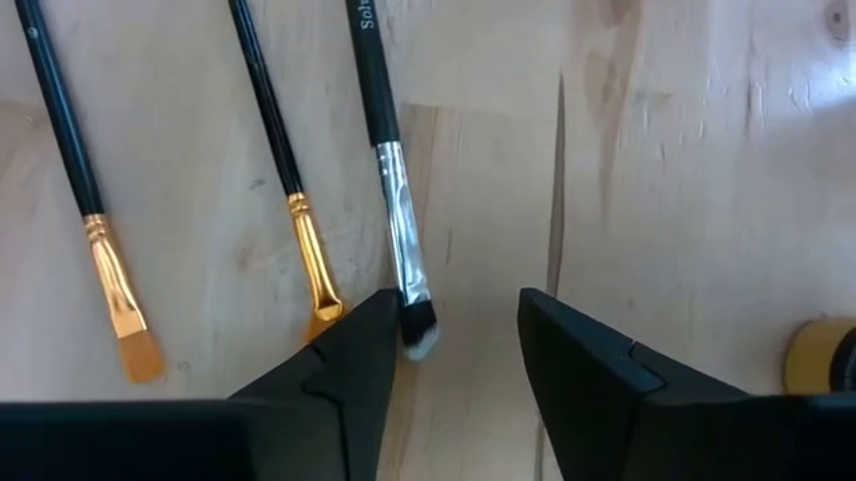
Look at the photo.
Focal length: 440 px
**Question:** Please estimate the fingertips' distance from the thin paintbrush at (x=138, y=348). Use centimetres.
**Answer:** About 8.1 centimetres.

